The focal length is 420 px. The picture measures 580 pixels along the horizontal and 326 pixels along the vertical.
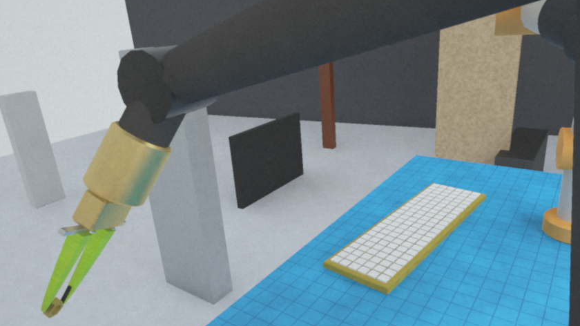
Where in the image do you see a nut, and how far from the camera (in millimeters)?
(54, 308), 492 millimeters

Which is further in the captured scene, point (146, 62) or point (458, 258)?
point (458, 258)

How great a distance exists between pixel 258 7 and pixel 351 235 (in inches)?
24.33

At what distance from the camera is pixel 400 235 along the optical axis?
0.79m

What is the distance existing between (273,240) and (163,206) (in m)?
0.67

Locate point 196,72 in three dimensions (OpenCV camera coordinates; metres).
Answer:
(-0.084, -0.081, 0.376)

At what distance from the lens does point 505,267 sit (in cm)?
69.8

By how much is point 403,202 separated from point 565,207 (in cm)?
31.9

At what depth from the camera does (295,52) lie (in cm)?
28.3

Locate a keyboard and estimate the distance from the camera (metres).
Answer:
(404, 237), 0.782 metres

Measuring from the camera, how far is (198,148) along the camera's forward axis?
1496 mm

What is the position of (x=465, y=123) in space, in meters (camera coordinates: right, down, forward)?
(1.014, -0.226, 2.392)

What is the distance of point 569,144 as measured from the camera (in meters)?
0.71

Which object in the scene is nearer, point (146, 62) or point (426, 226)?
point (146, 62)

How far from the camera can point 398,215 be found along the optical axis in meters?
0.87

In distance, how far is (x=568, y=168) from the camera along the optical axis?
726 millimetres

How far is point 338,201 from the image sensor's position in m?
2.52

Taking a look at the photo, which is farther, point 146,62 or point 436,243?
point 436,243

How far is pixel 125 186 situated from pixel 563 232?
742mm
